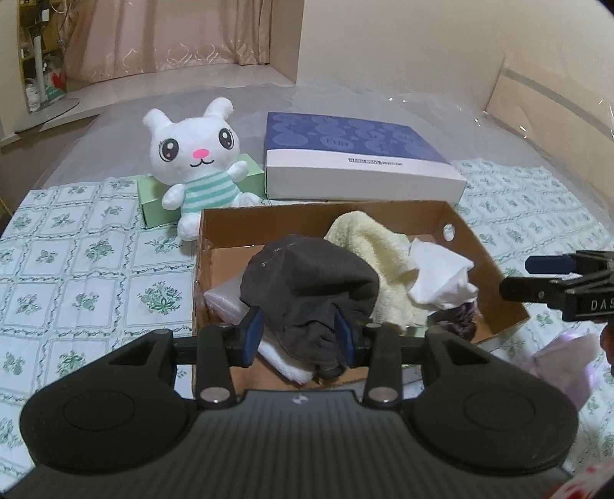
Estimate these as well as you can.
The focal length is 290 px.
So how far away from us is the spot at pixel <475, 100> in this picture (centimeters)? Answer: 133
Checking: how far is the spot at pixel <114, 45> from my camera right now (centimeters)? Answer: 119
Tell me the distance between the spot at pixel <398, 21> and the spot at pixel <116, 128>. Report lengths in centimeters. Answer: 123
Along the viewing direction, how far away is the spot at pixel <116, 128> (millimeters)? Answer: 642
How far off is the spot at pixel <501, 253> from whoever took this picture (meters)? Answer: 0.40
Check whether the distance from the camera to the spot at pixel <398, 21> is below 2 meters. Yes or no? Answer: Yes.
